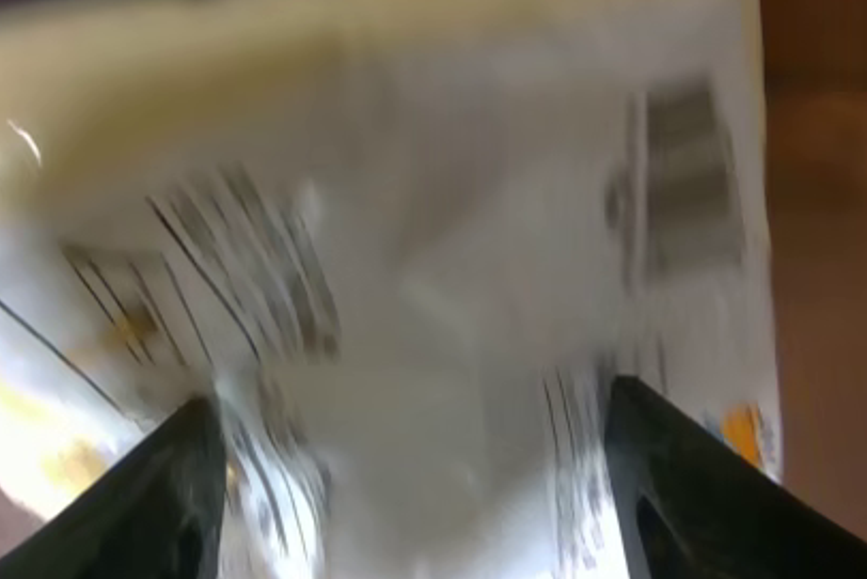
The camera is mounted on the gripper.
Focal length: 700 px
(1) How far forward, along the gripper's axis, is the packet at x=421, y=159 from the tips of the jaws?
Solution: 0.016 metres
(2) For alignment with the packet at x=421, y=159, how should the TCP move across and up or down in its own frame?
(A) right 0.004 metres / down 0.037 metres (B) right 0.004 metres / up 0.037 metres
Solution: (B) right 0.004 metres / up 0.037 metres
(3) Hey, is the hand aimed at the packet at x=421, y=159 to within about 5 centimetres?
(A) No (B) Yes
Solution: (B) Yes
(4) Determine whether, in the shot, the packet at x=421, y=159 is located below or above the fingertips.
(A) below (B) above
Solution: (B) above
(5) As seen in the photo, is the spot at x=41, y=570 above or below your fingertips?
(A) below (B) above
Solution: (A) below
